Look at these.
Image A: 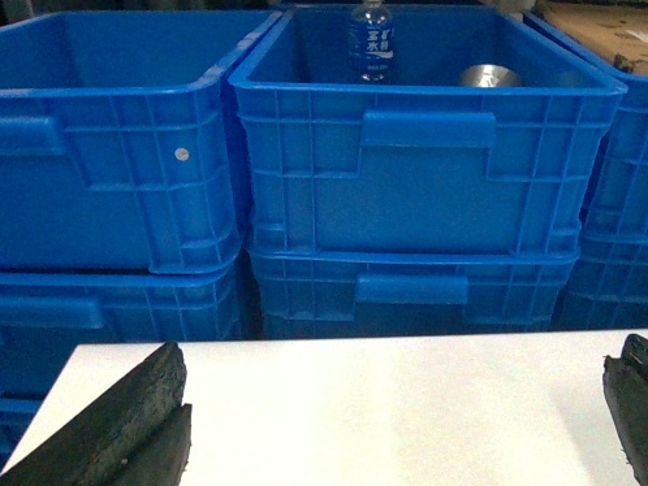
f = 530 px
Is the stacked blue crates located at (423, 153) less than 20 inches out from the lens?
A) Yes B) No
A)
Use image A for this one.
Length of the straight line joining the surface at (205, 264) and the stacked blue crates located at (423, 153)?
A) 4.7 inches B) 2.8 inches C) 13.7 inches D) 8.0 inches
D)
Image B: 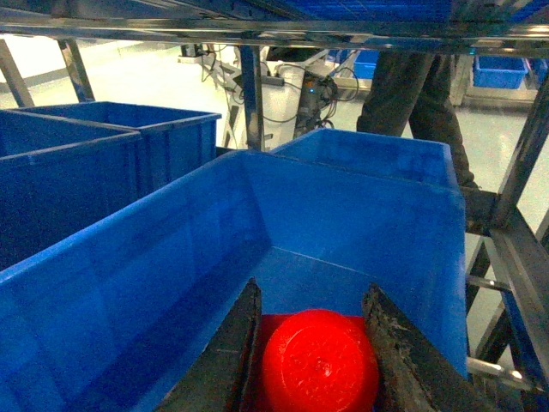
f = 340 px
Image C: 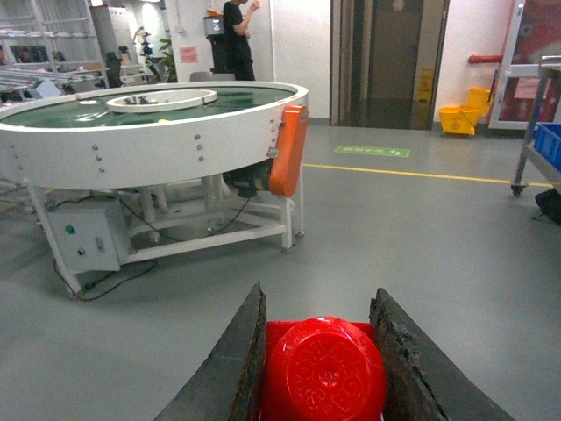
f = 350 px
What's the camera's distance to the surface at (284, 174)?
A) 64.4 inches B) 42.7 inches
A)
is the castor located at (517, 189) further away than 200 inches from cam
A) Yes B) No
B)
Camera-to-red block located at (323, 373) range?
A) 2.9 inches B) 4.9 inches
A)
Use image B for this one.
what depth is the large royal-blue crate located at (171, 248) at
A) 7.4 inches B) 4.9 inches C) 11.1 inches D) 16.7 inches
D)
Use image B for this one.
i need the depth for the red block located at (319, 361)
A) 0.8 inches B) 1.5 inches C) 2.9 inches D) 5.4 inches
C)
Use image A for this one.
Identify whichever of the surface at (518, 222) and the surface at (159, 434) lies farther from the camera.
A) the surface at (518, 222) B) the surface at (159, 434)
A)
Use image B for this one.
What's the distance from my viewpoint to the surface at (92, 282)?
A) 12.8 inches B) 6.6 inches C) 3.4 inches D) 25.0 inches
A)
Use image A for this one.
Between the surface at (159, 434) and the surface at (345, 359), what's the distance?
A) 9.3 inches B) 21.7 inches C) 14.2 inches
C)
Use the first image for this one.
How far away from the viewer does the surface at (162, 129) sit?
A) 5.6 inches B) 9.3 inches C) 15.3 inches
C)
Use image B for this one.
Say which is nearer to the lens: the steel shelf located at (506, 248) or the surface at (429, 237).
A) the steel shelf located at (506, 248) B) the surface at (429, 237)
B)
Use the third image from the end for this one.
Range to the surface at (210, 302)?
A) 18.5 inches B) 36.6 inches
A)
